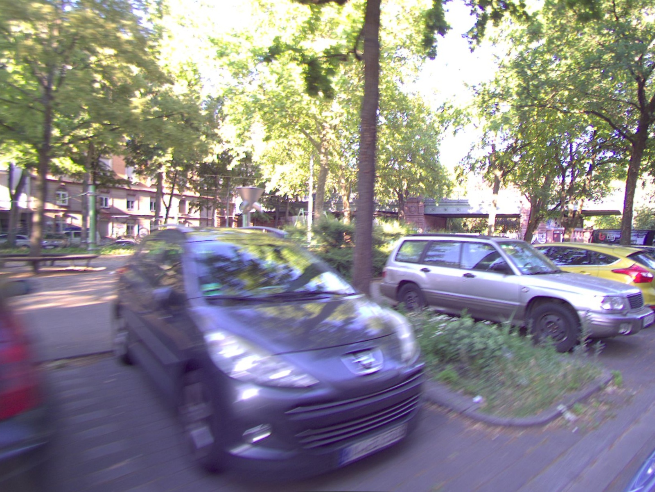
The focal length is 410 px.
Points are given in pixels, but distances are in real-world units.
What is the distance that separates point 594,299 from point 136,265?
5585 millimetres

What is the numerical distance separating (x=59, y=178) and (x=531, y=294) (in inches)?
1738

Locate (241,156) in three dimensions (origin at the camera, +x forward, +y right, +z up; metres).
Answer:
(42.36, -8.85, 8.93)

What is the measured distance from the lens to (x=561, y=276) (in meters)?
5.57

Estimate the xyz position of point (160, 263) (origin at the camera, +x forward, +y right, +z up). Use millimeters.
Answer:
(3886, -1562, -159)

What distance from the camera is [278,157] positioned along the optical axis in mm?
38097

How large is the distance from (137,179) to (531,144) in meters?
39.0

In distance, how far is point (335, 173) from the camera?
4122 cm

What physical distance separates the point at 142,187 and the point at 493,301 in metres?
50.8

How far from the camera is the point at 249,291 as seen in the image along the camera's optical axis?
180 inches

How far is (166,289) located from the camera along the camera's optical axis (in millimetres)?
3145

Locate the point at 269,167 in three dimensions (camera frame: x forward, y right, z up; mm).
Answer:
(42157, -5905, 7836)

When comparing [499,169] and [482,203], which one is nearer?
[499,169]

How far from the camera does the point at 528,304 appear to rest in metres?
5.71

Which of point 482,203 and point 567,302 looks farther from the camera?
point 482,203

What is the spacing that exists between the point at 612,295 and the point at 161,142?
1251 centimetres

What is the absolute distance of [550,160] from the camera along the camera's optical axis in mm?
25138

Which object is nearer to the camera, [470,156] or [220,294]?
[220,294]

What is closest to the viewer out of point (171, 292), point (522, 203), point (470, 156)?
point (171, 292)

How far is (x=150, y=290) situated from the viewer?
3.79 m

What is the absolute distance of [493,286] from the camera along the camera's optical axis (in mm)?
6153

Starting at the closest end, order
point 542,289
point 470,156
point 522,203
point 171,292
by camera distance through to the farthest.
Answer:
point 171,292
point 542,289
point 470,156
point 522,203

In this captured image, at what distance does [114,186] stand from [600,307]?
50.7 m
